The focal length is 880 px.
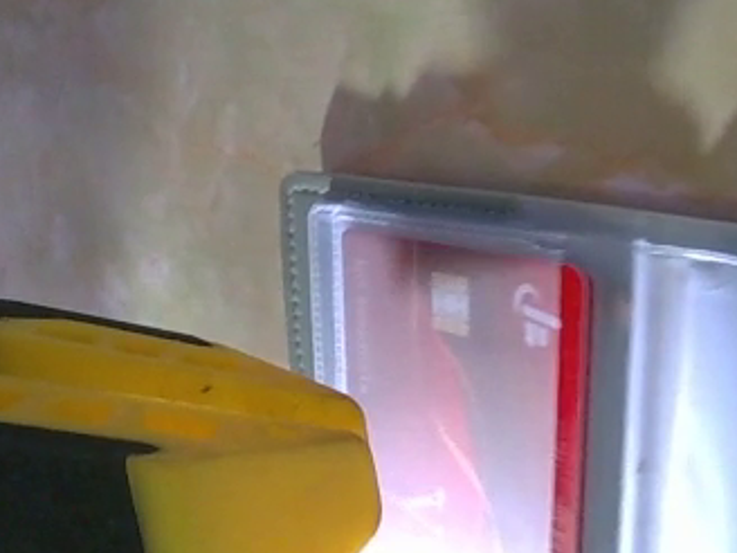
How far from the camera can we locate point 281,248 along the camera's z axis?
7.92 inches

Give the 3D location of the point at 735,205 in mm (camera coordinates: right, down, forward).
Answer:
(54, -11, 124)

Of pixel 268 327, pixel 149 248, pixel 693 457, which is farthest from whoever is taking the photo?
pixel 149 248

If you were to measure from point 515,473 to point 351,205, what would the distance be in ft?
0.201

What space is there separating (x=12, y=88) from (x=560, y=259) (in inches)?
7.96

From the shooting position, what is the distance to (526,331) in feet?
0.478

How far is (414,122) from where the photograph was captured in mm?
167

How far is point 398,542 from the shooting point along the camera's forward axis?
18.1cm

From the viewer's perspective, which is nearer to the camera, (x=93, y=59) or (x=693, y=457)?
(x=693, y=457)

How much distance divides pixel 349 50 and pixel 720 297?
0.091 metres

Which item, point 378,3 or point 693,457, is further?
point 378,3

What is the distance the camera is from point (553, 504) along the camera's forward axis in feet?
0.488

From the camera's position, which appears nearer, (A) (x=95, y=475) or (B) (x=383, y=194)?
(A) (x=95, y=475)

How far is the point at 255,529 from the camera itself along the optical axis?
0.367ft

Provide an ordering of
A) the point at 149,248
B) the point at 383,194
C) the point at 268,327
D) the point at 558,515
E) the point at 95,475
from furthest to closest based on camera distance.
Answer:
the point at 149,248 > the point at 268,327 > the point at 383,194 > the point at 558,515 > the point at 95,475

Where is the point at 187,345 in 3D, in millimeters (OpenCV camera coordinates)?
(-32, 12, 165)

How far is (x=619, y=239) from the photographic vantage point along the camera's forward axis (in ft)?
0.443

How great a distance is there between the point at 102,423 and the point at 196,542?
0.065 feet

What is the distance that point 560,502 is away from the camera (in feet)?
0.484

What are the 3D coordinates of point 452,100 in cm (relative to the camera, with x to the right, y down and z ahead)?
(1.5, -3.2, 15.9)

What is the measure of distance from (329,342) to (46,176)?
133 millimetres

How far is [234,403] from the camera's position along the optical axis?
0.483ft

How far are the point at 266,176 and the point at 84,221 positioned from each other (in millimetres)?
85
